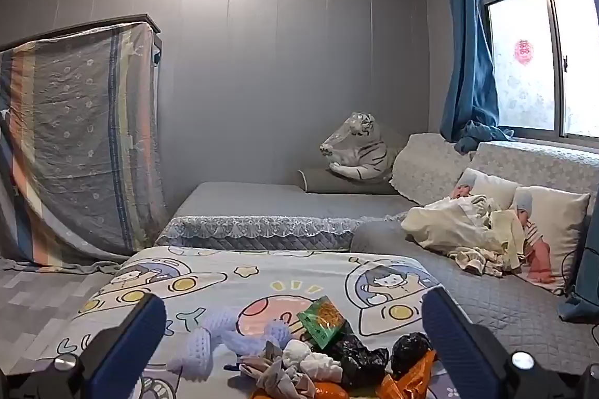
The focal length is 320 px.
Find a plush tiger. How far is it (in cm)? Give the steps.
Position in the image: (358, 153)
Edge pixels: (342, 124), (371, 179)
Apparent size = √((371 − 342)² + (179 − 124)²) = 62 px
Physical size ≈ 46.7 cm
Depth = focal length × physical size ÷ apparent size = 320 × 46.7 ÷ 62 = 241.0 cm
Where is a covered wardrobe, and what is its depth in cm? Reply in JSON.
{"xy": [63, 174], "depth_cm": 173.1}
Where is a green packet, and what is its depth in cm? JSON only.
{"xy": [320, 319], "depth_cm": 46.7}
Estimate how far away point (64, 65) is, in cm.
156.6
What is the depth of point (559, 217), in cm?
86.6
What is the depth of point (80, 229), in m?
1.83
